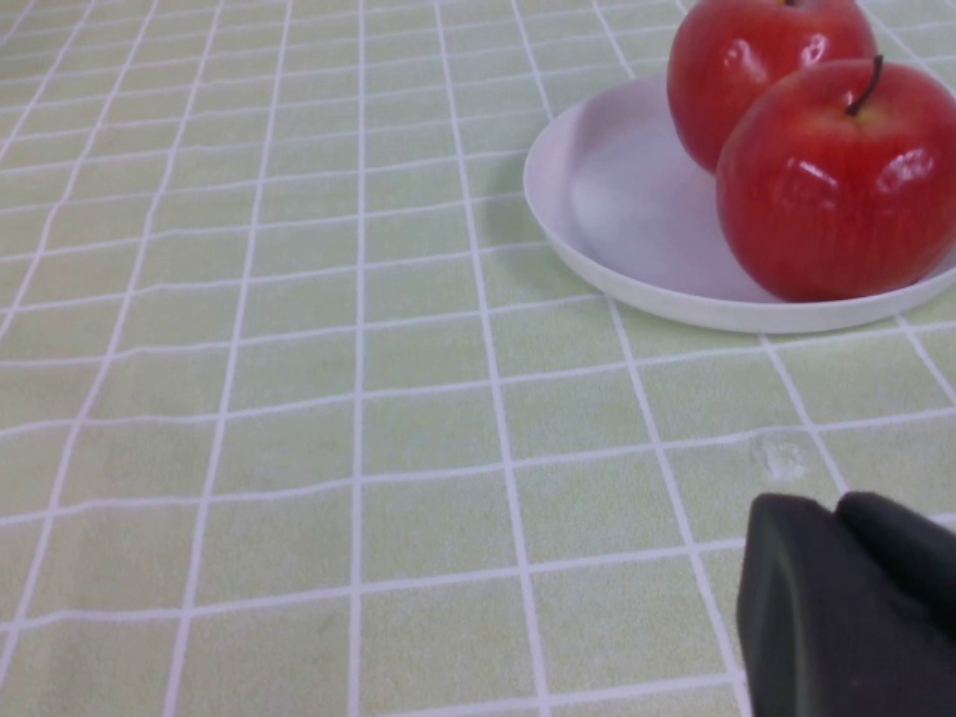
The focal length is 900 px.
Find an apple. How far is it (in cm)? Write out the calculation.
Position in the image: (834, 182)
Opposite edges: (835, 61), (835, 299)
Size in pixels = 299 - 61 = 238 px
Real size ≈ 7.8 cm
Distance from the camera = focal length · real size / size in pixels = 900 · 7.8 / 238 = 29.5 cm
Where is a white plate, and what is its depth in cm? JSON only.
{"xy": [622, 202], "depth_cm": 39.1}
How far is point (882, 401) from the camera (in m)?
0.29
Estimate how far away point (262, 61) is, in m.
0.56
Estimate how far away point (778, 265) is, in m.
0.30
